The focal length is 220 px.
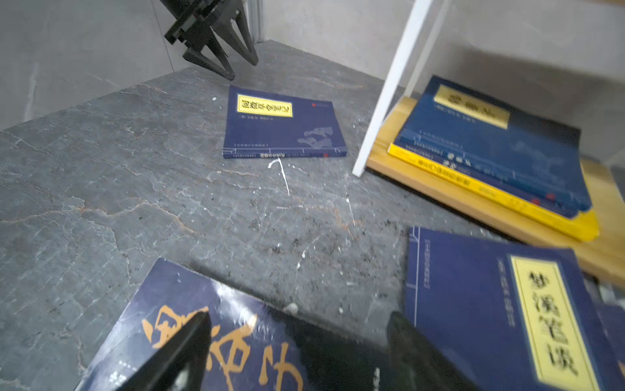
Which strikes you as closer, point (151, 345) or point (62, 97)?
point (151, 345)

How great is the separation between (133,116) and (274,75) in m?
0.29

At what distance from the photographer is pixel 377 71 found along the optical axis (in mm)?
537

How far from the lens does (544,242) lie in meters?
0.22

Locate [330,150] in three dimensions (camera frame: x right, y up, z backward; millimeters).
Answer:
(49, 64, -330)

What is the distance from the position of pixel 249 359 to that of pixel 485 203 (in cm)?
28.2

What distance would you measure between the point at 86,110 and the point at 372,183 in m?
0.48

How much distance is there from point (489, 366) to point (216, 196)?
0.954 ft

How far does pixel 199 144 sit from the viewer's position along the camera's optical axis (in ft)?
1.09

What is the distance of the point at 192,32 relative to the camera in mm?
295

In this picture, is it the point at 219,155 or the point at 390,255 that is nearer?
the point at 390,255

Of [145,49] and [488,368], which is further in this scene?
[145,49]

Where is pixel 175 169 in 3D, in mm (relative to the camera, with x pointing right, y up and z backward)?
(-167, 34, -298)

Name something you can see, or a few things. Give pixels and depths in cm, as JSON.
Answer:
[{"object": "stacked label book", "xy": [507, 322], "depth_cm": 17.5}]

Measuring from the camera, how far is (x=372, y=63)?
0.54 meters

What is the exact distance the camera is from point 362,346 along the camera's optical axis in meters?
0.17

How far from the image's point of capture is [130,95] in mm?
408

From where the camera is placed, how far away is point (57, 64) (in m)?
0.40
